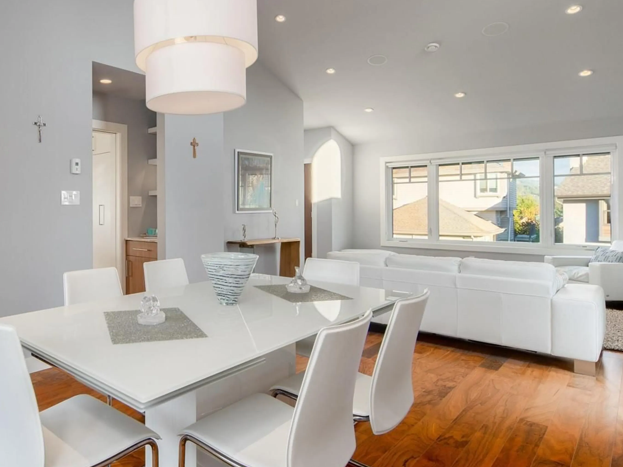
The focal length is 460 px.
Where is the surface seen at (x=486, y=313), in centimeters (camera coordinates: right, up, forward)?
(133, -61, 377)

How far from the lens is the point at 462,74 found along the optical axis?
5.77 m

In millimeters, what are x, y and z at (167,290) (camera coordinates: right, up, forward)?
(-776, -305, 2428)

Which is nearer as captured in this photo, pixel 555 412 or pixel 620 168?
pixel 555 412

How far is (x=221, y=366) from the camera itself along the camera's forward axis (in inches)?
50.6

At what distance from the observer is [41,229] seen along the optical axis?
10.1ft

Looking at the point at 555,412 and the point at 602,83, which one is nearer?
the point at 555,412

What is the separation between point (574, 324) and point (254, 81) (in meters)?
4.40

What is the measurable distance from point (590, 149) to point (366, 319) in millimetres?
6585

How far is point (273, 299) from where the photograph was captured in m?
2.21

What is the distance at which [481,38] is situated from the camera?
5.05 meters

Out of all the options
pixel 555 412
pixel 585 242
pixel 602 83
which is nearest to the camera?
pixel 555 412

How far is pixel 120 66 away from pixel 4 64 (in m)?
0.89

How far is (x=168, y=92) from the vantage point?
5.94ft

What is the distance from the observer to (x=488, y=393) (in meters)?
3.05

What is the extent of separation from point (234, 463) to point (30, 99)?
2842 mm

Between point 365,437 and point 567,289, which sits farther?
point 567,289

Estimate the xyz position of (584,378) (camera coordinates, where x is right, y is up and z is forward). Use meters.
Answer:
(1.83, -0.97, 3.38)

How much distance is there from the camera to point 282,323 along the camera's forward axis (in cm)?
175

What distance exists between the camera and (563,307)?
3.47 metres

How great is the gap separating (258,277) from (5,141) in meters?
1.90

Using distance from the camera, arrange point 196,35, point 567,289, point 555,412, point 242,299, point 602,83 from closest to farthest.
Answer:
1. point 196,35
2. point 242,299
3. point 555,412
4. point 567,289
5. point 602,83

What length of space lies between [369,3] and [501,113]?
116 inches
